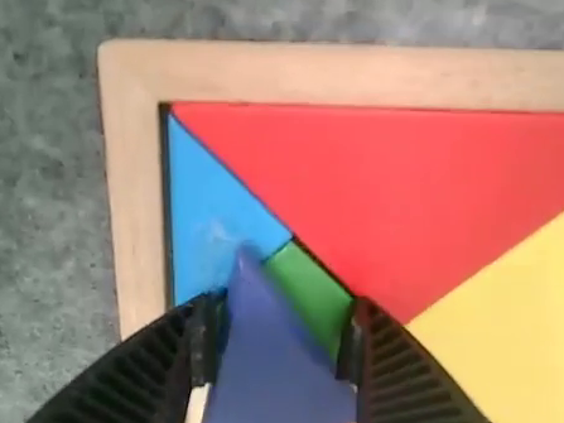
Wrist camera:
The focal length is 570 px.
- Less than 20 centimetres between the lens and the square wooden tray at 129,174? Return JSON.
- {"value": true}
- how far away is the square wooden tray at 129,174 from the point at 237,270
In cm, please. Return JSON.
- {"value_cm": 3.0}
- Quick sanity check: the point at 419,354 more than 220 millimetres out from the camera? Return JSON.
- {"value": false}
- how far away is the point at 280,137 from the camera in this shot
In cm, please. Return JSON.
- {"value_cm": 11.4}
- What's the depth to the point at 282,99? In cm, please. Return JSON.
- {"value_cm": 11.1}
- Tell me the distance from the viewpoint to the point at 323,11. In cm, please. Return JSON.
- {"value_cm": 11.3}
